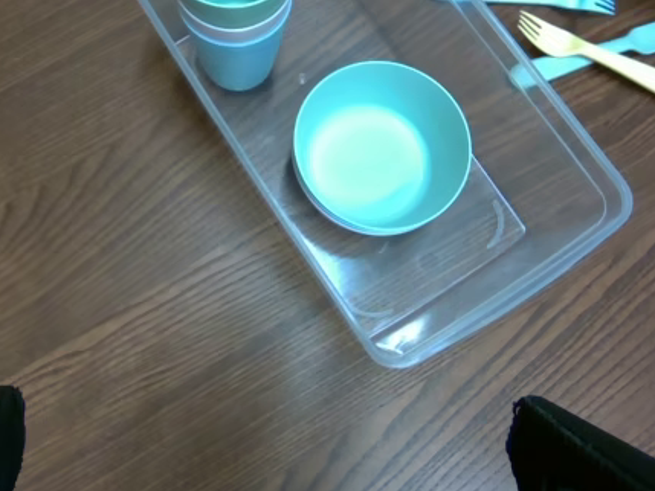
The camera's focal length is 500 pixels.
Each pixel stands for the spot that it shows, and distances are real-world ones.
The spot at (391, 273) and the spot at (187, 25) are 9.0 inches apart.
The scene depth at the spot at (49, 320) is 13.9 inches.
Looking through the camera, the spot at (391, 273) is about 15.3 inches away.
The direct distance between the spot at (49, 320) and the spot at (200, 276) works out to 4.7 inches.
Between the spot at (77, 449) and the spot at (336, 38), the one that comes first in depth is the spot at (77, 449).
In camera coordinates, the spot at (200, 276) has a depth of 14.6 inches.
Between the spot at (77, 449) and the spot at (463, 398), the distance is 11.2 inches.
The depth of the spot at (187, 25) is 12.1 inches.
